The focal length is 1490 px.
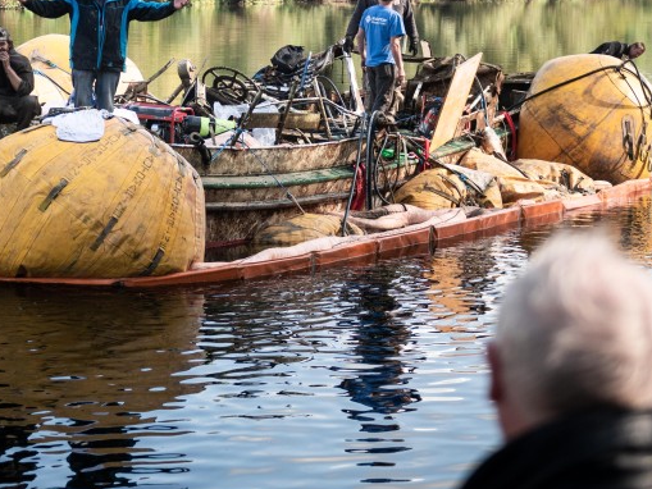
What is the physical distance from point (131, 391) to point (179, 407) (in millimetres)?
511

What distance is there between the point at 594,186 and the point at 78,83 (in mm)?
7991

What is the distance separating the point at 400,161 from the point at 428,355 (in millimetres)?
5706

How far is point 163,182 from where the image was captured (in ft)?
46.3

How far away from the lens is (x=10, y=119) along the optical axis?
15.1 meters

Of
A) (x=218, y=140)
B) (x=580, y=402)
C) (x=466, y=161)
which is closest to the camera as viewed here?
(x=580, y=402)

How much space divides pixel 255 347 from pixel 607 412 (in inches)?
419

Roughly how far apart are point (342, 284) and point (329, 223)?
5.39ft

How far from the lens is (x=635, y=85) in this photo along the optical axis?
22365 millimetres

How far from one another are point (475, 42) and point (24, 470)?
4348 centimetres

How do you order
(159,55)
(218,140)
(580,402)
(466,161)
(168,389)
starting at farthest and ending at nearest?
(159,55), (466,161), (218,140), (168,389), (580,402)

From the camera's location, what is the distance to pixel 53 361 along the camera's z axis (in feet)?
39.2

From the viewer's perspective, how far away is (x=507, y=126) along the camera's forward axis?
22.1 meters

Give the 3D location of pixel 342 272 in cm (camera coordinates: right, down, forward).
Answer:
(17, 29, 1600)

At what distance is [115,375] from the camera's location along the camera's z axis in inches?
462

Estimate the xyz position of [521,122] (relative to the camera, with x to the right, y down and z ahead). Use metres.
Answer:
(2.88, -1.81, 22.14)

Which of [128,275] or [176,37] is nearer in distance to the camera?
[128,275]

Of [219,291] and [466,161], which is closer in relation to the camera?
[219,291]

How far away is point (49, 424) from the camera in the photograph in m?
10.5

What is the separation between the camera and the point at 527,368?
236 centimetres

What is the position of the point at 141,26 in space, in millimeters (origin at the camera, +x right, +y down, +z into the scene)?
(-7476, -8863, 59718)

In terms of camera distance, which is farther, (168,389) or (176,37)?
(176,37)

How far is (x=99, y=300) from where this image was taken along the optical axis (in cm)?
1396
